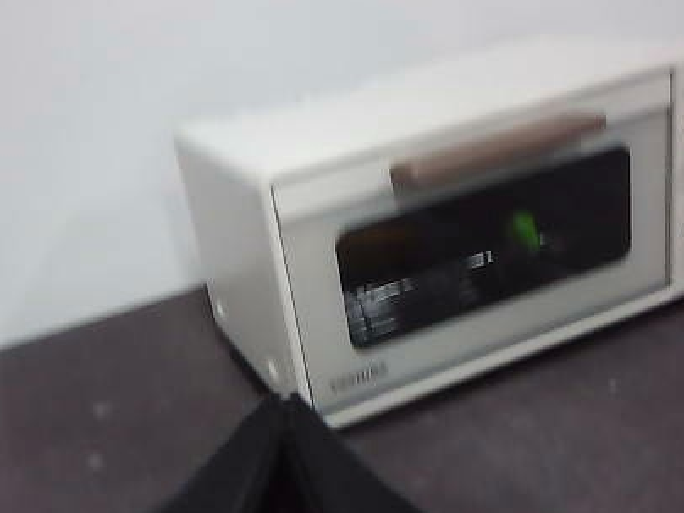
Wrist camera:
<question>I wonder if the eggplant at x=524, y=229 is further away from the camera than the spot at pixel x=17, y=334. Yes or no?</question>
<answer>no</answer>
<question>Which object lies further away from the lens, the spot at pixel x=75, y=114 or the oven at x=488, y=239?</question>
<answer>spot at pixel x=75, y=114</answer>
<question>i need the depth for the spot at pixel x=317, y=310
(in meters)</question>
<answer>0.47</answer>
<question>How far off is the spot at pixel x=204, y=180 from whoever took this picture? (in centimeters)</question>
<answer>54</answer>
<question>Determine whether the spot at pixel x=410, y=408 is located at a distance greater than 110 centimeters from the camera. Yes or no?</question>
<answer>no</answer>
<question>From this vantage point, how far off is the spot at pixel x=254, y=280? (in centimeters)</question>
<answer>50</answer>
